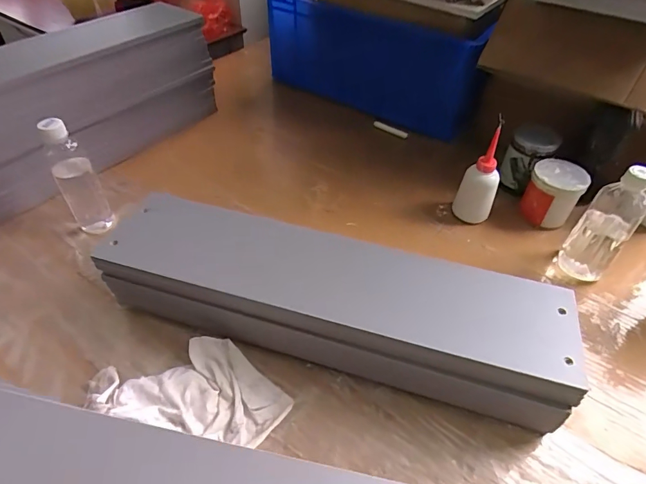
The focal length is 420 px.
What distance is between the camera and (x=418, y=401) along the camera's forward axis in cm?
49.5

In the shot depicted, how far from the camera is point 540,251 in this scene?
2.238ft

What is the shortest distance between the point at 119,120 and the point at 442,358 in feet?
2.104

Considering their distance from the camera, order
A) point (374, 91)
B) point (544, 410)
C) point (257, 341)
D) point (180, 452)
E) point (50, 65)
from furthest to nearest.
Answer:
point (374, 91) > point (50, 65) > point (257, 341) > point (544, 410) > point (180, 452)

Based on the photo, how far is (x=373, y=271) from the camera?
20.77 inches

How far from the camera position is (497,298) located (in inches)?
19.23

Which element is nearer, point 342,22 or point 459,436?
point 459,436

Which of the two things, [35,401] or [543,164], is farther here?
[543,164]

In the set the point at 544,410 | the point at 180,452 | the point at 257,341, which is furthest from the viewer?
the point at 257,341

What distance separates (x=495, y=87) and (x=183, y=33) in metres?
0.587

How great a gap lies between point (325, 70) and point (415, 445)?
895 millimetres

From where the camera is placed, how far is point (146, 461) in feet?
1.264

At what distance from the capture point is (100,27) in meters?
0.693

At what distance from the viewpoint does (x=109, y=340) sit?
0.547 m

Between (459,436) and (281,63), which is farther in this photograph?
(281,63)

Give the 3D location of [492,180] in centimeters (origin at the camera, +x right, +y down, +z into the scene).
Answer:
(27.5, -10.0, 67.5)

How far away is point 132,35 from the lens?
27.58 inches

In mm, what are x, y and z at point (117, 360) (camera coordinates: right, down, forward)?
(-258, 148, 523)

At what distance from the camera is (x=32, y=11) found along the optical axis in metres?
1.711

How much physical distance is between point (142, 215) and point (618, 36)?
764 millimetres

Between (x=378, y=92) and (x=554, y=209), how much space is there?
550mm

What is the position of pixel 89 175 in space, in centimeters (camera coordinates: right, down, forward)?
(-36.5, -10.4, 65.0)

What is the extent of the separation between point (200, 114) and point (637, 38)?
2.665 feet
